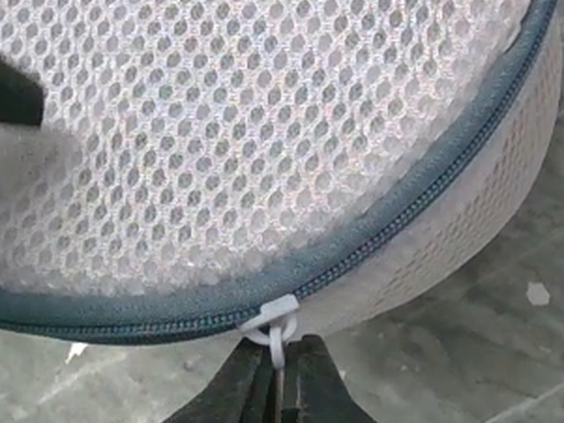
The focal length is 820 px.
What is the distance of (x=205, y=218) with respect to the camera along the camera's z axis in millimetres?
130

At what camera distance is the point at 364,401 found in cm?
26.2

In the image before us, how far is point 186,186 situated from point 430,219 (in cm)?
4.2

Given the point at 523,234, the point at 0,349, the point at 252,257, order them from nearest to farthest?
the point at 252,257 → the point at 523,234 → the point at 0,349

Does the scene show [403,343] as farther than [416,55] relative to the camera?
Yes

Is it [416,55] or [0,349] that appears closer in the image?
[416,55]

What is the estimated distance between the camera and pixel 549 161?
0.256m

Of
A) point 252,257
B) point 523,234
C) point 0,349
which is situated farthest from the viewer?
point 0,349

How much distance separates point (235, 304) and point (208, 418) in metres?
0.031

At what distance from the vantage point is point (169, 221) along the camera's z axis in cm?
13.1

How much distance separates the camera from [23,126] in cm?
13.7

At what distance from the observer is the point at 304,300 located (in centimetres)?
12.9

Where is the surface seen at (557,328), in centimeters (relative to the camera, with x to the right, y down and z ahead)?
(8.5, 3.6, 24.7)

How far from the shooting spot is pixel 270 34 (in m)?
0.133

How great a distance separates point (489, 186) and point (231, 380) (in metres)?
0.067

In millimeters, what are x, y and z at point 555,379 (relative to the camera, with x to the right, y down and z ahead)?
(84, 52, 244)

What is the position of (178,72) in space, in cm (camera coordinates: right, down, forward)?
(-1.7, -2.3, 13.6)

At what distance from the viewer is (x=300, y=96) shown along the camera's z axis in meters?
0.131

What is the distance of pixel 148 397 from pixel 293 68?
186 mm

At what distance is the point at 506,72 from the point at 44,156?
0.077 metres

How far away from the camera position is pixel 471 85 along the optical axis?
12.4 cm

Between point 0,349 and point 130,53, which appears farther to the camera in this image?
point 0,349
